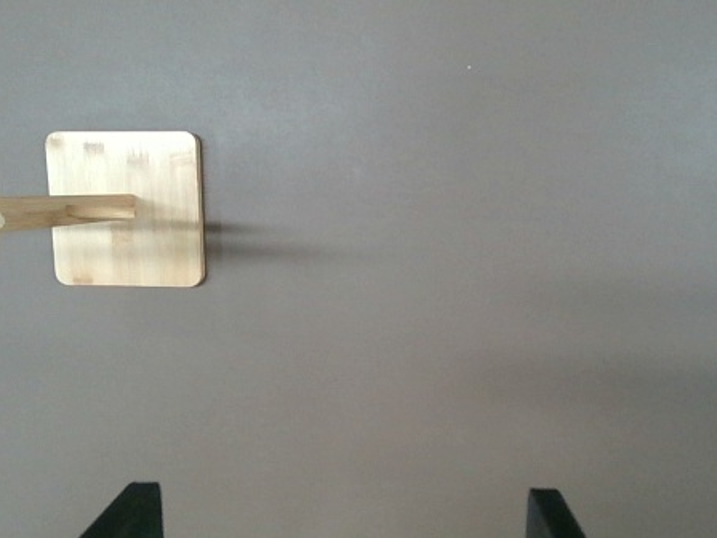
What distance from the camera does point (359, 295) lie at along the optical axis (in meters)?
0.65

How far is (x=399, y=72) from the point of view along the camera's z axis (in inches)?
24.45

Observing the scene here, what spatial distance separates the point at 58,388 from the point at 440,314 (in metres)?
0.43

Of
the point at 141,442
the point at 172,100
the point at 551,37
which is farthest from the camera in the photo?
the point at 141,442

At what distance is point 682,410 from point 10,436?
2.442ft

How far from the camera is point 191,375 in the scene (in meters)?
0.68

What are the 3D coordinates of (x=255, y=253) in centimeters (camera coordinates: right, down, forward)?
(-10.8, -1.5, 65.8)

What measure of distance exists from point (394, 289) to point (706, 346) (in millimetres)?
331

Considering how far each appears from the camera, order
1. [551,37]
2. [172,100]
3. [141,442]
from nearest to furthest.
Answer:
[551,37] < [172,100] < [141,442]

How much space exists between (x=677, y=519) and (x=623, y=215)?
1.113ft

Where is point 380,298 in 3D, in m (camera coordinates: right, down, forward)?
(0.023, 0.031, 0.651)

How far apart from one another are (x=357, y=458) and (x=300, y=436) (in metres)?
0.07

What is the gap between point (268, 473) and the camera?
68.8 cm

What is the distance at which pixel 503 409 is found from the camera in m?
0.65

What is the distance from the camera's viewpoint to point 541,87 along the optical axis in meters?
0.61

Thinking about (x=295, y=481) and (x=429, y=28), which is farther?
(x=295, y=481)

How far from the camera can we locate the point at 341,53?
2.048ft

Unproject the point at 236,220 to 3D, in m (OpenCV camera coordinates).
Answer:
(-0.127, -0.050, 0.656)

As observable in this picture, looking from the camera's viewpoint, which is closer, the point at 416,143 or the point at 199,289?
the point at 416,143

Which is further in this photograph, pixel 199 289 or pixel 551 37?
pixel 199 289

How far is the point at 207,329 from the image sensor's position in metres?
0.67

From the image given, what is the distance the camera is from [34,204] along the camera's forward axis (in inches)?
18.93

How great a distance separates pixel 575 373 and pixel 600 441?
0.08 metres
